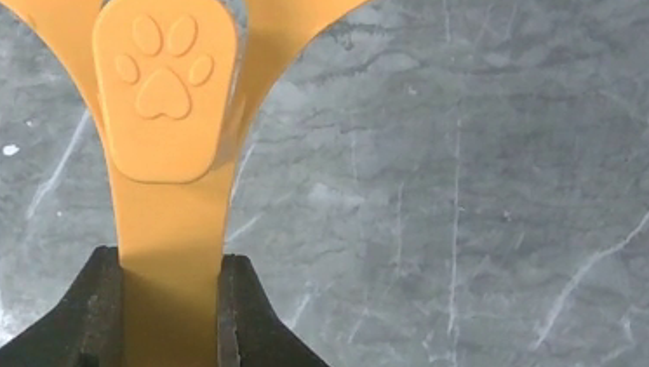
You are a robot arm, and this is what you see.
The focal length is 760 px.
The depth of the point at (495, 313) is 32.5 cm.
Out of the point at (206, 310) and the point at (246, 336), the one further from the camera is the point at (206, 310).
The distance from the point at (592, 242) to the point at (592, 232) is 0.4 cm.
The point at (592, 232) sits 32.3 cm from the camera.
Of the point at (592, 242) and the point at (143, 289), the one in front from the camera's view is the point at (143, 289).
